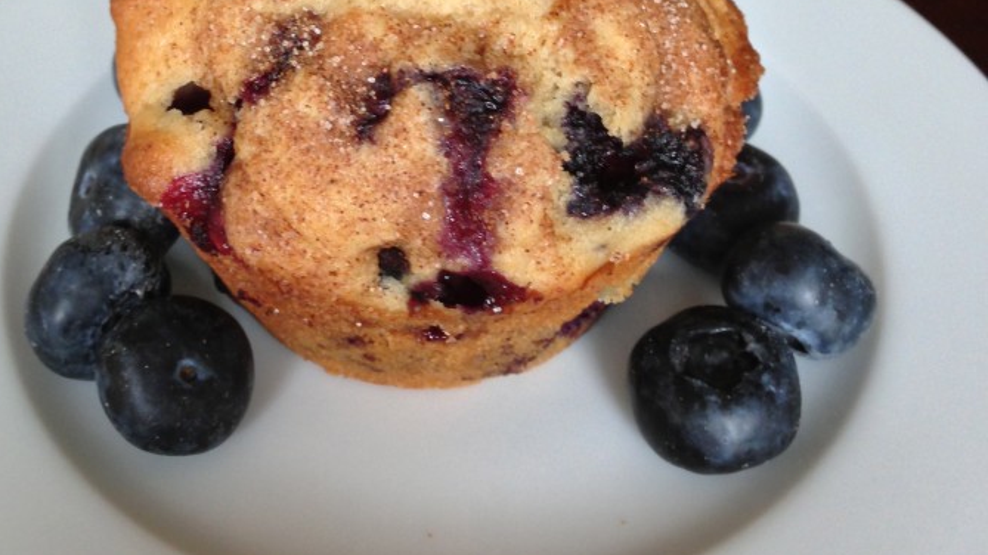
> I want to know how far the fresh blueberry at (715, 390) is from the camera.
1) 0.197 m 2) 0.095 m 3) 0.407 m 4) 0.844 m
1
> Where along the depth axis is the point at (406, 284), counting from the camera?
1) 0.315 m 2) 0.197 m 3) 0.123 m
2
> How far is the point at (598, 42) from me, looking through this camera?
1) 0.202 m 2) 0.134 m
1
> The point at (821, 374) — depth?
1) 0.122 m 2) 0.042 m 3) 0.207 m 4) 0.072 m
3
> Along the viewing direction, how far away is the point at (646, 171)?
1) 0.201 m 2) 0.064 m 3) 0.094 m 4) 0.137 m
1
